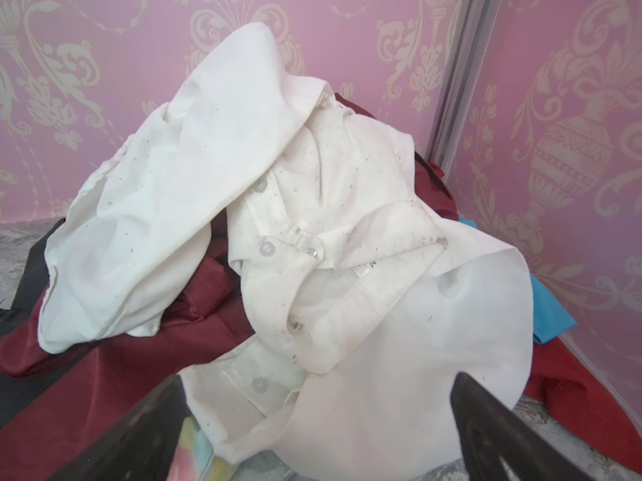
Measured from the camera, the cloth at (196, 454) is 17.4 centimetres away.
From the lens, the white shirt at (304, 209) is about 22.0 centimetres away.
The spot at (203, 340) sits 22.7 centimetres from the camera.
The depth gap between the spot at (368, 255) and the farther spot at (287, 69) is 15.8 centimetres.
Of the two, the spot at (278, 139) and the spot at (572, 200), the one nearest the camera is the spot at (278, 139).
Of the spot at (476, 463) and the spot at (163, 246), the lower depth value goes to the spot at (476, 463).
